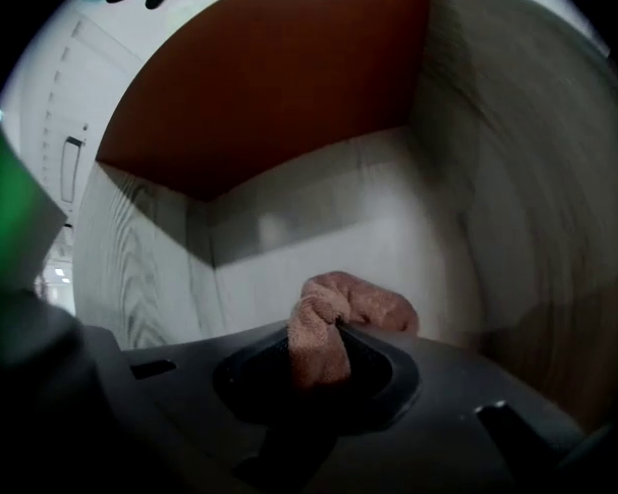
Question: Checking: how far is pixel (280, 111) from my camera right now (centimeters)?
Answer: 9

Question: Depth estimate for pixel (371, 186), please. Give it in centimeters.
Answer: 12

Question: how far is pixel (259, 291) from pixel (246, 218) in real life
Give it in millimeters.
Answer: 75

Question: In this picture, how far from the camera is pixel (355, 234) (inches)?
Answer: 5

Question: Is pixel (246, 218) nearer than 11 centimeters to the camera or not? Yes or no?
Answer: no

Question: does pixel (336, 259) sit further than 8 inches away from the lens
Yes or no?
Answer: no

